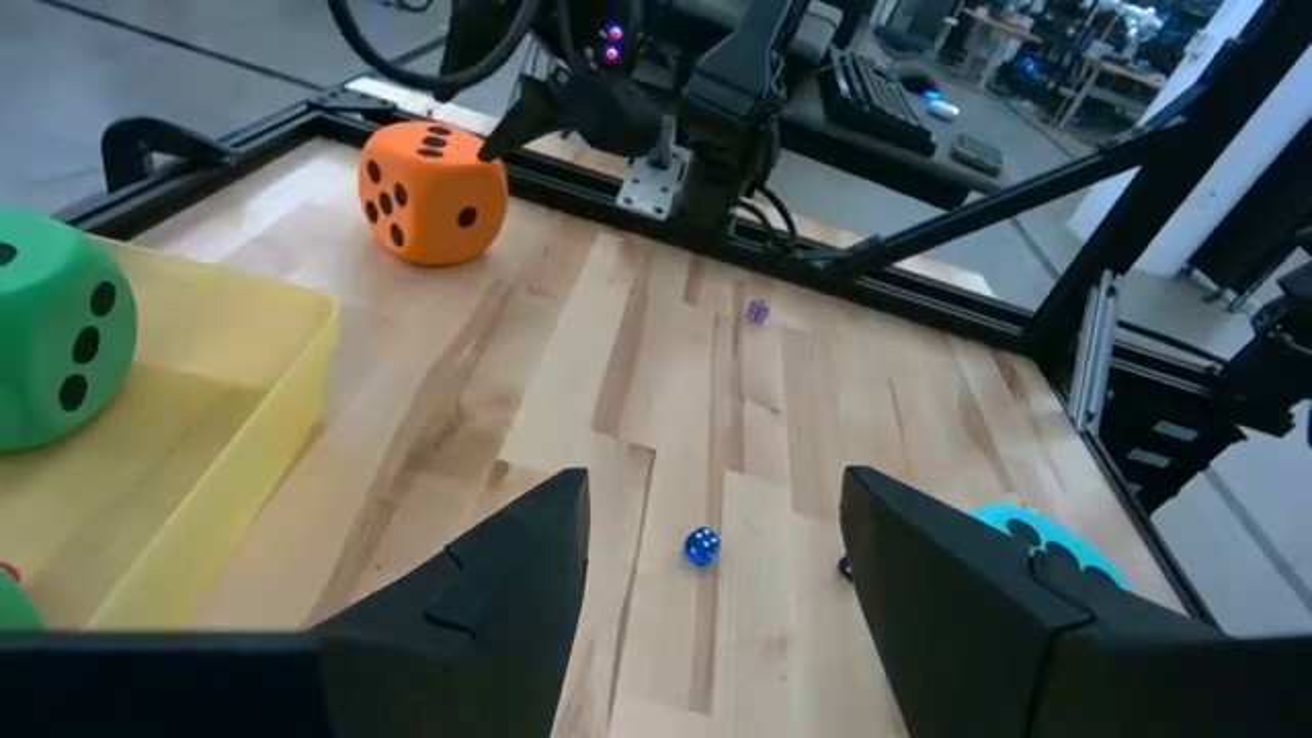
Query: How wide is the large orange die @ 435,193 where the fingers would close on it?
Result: 10.5 cm
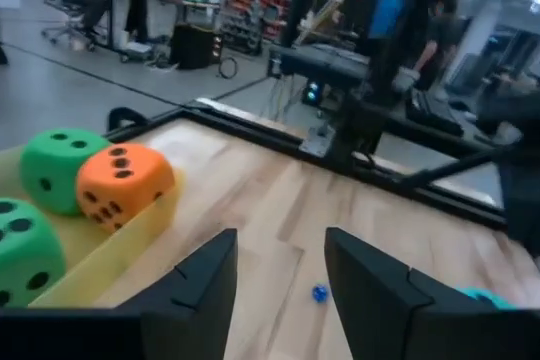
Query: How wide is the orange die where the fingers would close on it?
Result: 10.4 cm
